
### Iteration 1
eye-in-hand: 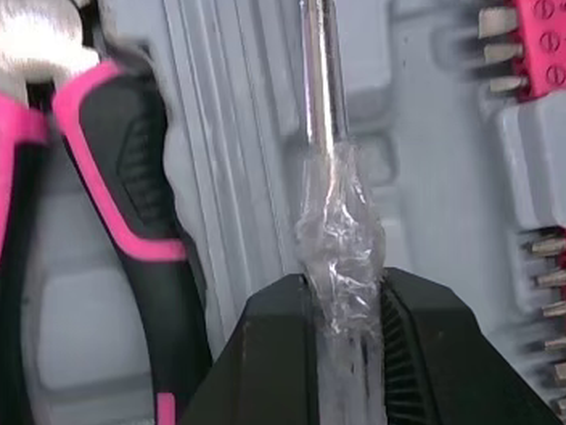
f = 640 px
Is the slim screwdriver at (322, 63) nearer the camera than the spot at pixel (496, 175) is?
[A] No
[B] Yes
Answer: B

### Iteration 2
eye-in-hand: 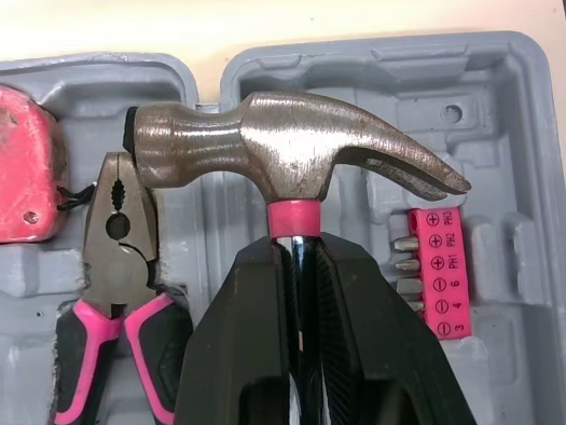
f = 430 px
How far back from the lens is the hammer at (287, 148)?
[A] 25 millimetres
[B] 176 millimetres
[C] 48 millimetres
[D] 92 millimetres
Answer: D
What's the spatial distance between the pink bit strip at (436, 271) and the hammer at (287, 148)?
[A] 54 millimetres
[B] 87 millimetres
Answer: B
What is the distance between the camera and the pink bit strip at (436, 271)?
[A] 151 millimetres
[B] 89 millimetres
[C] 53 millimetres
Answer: A
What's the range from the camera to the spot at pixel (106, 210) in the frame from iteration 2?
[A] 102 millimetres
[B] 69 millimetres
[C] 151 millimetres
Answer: C

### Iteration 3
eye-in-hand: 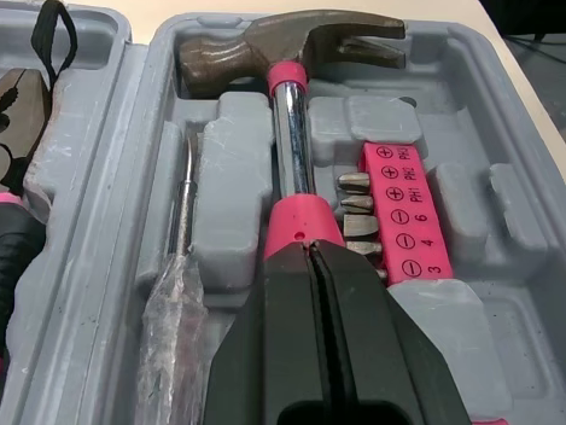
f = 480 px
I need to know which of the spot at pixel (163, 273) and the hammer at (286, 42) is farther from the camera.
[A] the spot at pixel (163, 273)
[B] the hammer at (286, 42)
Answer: B
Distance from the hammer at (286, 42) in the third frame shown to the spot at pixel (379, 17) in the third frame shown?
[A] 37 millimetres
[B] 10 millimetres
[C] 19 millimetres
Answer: A
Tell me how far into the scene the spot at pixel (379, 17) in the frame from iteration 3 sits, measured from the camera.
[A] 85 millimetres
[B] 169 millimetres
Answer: B

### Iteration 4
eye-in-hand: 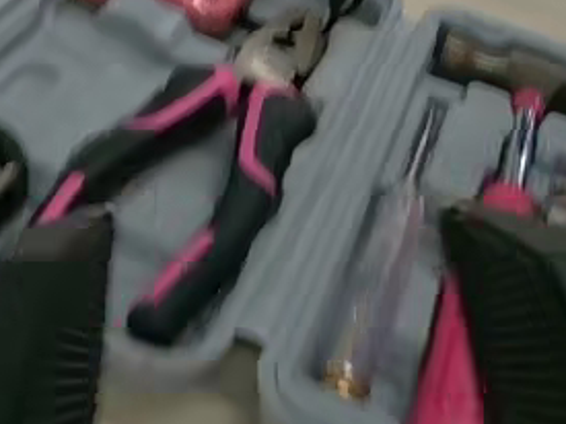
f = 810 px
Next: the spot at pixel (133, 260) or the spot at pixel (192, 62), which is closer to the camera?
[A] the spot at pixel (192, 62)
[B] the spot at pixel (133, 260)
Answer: B
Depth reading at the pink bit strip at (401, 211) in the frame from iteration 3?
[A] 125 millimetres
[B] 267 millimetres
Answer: A
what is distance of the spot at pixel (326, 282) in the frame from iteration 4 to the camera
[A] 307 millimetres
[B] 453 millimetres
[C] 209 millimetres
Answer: C
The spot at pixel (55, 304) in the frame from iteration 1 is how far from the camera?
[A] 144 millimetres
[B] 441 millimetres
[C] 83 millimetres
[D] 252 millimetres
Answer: A
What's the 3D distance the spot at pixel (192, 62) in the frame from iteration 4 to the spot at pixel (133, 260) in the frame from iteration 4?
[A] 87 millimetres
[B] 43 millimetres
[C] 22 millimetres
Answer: A
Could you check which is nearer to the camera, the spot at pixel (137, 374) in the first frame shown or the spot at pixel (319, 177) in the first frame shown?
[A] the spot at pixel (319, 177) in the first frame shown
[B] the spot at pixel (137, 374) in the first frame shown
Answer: A
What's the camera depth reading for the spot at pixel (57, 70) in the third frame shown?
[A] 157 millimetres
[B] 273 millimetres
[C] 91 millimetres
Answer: A
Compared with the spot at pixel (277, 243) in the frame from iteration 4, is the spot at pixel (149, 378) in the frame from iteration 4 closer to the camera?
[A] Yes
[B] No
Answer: A
